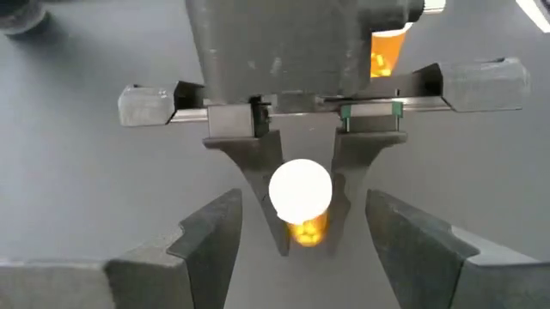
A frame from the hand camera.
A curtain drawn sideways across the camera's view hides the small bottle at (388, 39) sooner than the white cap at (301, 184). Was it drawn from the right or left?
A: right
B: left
A: right
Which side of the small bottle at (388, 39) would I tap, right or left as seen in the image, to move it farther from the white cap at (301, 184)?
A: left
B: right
A: left
